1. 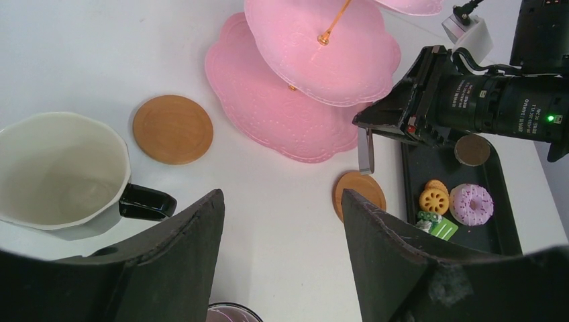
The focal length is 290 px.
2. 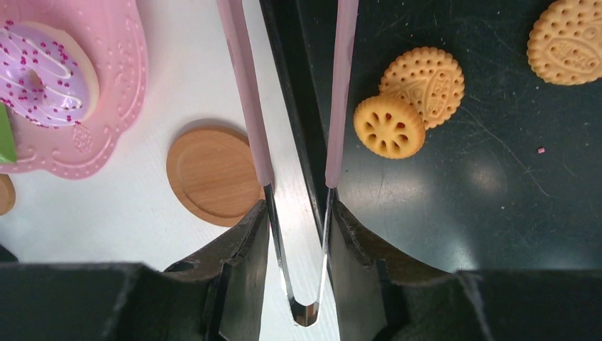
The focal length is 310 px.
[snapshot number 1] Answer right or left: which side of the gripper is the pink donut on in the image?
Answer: right
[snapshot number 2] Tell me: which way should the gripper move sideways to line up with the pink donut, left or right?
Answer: left
